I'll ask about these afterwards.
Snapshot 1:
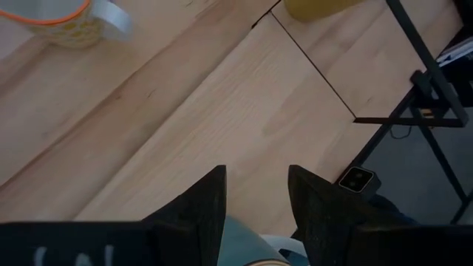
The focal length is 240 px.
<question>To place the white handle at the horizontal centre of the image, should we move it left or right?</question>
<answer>Right.</answer>
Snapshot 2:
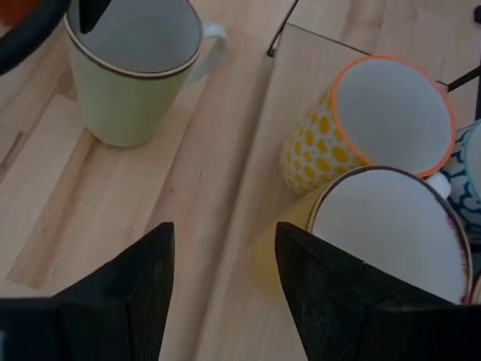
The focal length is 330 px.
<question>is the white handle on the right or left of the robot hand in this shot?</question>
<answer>Right.</answer>
